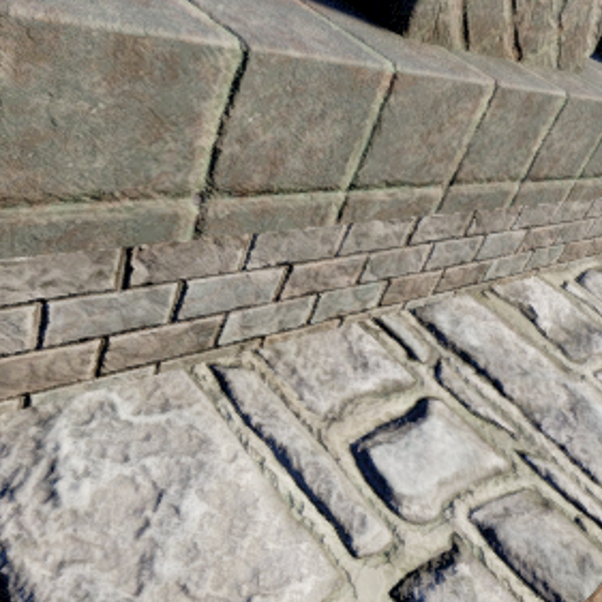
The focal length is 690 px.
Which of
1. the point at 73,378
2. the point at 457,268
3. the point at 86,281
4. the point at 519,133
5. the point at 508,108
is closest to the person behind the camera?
the point at 86,281

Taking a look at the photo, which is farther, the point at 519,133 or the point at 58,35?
the point at 519,133

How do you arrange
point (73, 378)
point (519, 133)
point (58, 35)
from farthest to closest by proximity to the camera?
1. point (519, 133)
2. point (73, 378)
3. point (58, 35)

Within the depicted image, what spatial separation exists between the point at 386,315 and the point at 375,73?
1.17 m

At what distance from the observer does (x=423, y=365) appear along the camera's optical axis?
8.49ft

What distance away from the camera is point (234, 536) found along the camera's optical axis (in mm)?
1755

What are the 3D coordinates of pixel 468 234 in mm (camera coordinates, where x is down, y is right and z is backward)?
(-280, 715, -2800)

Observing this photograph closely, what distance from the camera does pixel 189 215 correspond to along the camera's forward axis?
1.79m

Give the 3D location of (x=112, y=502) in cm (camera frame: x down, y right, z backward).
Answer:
(48, -43, -174)

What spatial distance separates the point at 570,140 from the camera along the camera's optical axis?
2822mm

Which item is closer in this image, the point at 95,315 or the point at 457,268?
the point at 95,315

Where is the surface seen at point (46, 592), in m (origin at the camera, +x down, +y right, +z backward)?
(0.60, -0.51, -1.53)

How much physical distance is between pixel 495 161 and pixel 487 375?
2.77 feet

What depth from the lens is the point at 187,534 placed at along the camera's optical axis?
1.73 meters

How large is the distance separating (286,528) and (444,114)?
1339 mm

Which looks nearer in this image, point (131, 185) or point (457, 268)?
point (131, 185)

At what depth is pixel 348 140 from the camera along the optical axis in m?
1.97

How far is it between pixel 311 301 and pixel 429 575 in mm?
983

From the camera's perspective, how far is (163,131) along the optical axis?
1585 millimetres

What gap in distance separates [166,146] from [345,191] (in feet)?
2.19

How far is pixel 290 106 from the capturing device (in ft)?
5.76

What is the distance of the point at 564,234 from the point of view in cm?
348

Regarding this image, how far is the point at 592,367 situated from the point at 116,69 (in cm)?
243
